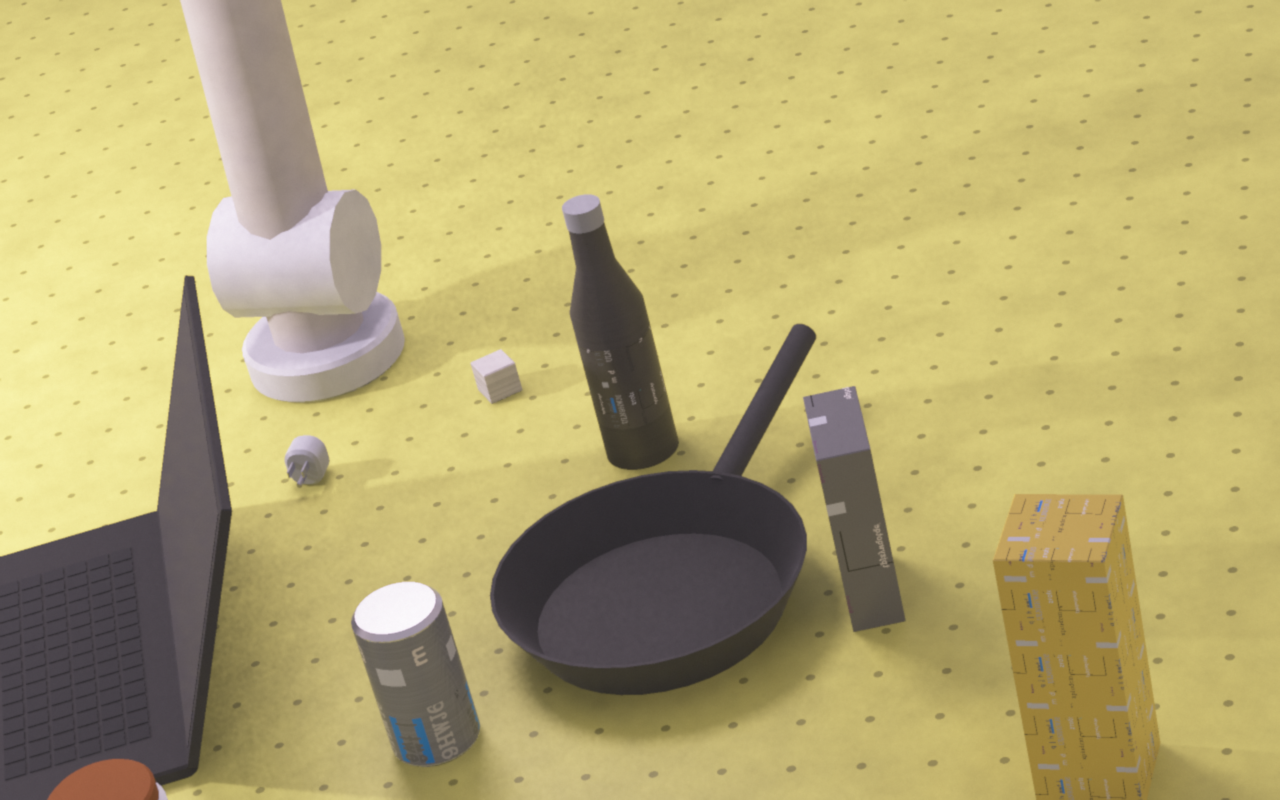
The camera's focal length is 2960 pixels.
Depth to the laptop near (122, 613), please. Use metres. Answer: 2.3 m
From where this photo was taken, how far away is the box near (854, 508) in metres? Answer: 2.1 m
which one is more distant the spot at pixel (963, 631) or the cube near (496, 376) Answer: The cube near (496, 376)
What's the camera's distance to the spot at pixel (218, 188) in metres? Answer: 3.0 m
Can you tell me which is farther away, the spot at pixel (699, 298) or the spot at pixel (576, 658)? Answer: The spot at pixel (699, 298)
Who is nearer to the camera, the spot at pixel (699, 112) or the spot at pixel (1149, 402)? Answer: The spot at pixel (1149, 402)
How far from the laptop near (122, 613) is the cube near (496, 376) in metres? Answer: 0.4 m
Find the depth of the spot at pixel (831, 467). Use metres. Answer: 2.1 m
